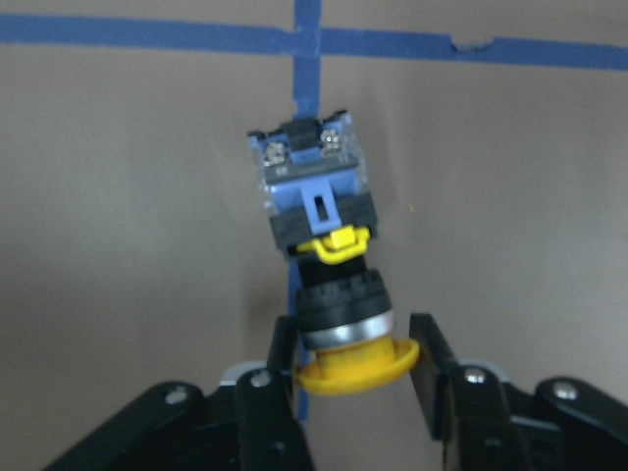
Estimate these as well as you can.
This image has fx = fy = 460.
Q1. Tell me how far into the scene the point at 273,413 sits, measured from the camera. (in mm) A rough figure will do.
A1. I'd estimate 93 millimeters.

Q2. From this vantage point, how far off is the point at 321,77, in mm? A rough figure will do.
A2. It's roughly 166 millimeters from the lens.

Q3. How distant is the point at 205,139 from the point at 44,335, in mm? A rough figure will do.
A3. Best guess: 86 millimeters.

Q4. Range to the point at 456,191, in mm? A rough figure will do.
A4. Depth: 168 millimeters.

Q5. distance camera the point at 205,139
(in mm) A rough figure will do.
A5. 162 millimeters.

Q6. Checking: how far is the point at 44,335 from my camera right now, in mm? A rough figure will do.
A6. Roughly 156 millimeters.

Q7. Estimate the true distance between the point at 273,413 and the point at 321,77. (in mm) A rough figure will do.
A7. Straight line: 118 millimeters.

Q8. I want to know how far the point at 339,425 is from the point at 456,191. (in mm) A rough figure will do.
A8. Approximately 94 millimeters.

